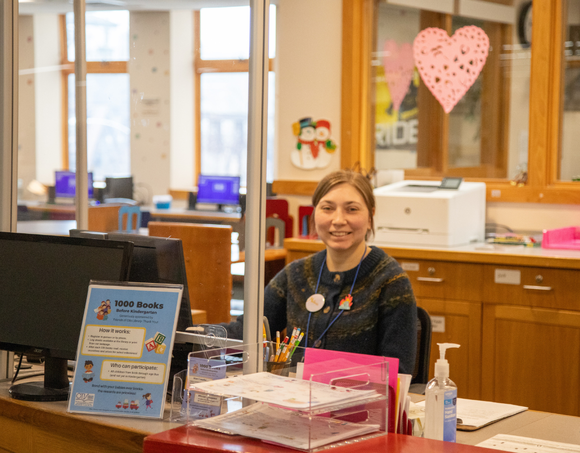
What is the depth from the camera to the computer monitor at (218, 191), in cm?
1073.4
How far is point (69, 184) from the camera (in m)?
11.500
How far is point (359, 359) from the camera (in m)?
3.617
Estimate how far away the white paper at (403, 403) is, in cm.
367.0
